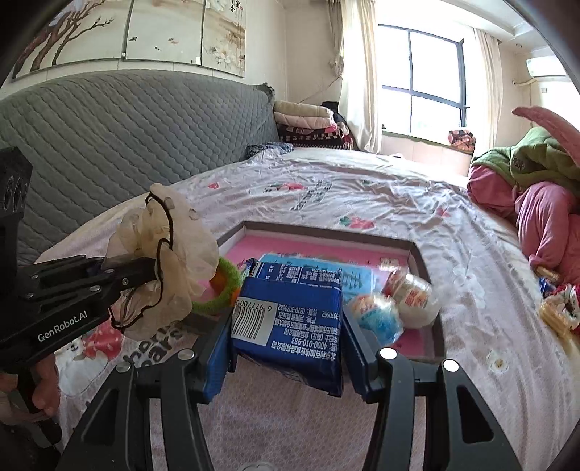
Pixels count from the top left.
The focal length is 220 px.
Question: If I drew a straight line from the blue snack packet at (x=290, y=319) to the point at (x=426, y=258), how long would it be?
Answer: 0.33 m.

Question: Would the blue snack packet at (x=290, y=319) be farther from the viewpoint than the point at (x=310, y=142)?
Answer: No.

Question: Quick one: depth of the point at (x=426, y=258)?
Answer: 0.33 m.

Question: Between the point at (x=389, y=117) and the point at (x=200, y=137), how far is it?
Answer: 2.94 m.

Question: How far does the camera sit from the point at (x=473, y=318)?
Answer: 0.20 m.

